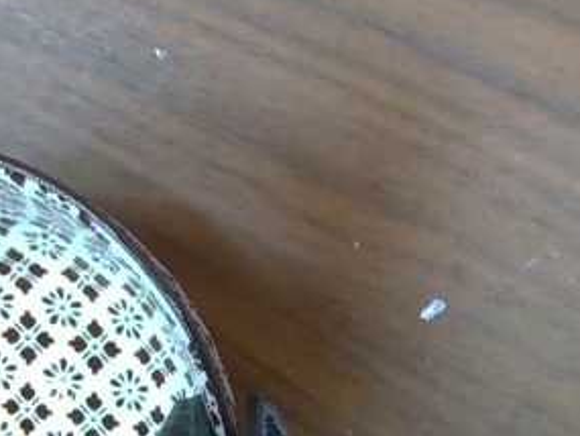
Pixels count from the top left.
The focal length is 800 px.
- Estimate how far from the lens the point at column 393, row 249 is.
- 18.6 centimeters.
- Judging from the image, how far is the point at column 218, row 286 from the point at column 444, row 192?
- 5.6 centimeters.
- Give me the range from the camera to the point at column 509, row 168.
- 18.3 centimeters.
